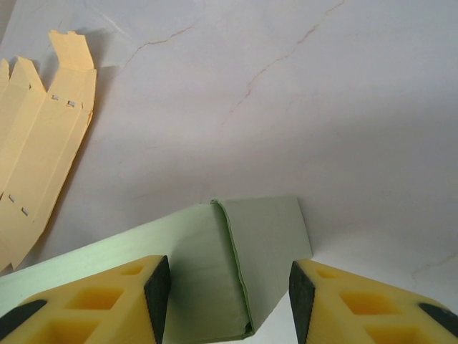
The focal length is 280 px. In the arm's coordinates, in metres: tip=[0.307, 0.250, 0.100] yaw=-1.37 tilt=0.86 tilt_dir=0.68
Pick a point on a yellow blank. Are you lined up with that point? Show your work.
Yellow blank: at (43, 165)
Going straight down, the gripper lands at: (231, 272)
Error right in the image ≈ -0.312 m
Error up in the image ≈ 0.104 m
Image right, in the arm's axes = (cos(yaw), sin(yaw)) = (cos(-1.37), sin(-1.37)) = (0.199, -0.980)
Image up, in the arm's axes = (-sin(yaw), cos(yaw)) = (0.980, 0.199)
Move = error right × image right + error up × image up = -0.312 × (0.199, -0.980) + 0.104 × (0.980, 0.199) = (0.040, 0.326) m
Goal = tip + move = (0.307, 0.250) + (0.040, 0.326) = (0.347, 0.576) m
Length of the move = √(0.040² + 0.326²) = 0.328 m
Lined up (within 0.02 m)? 0.328 ≥ 0.02, so no
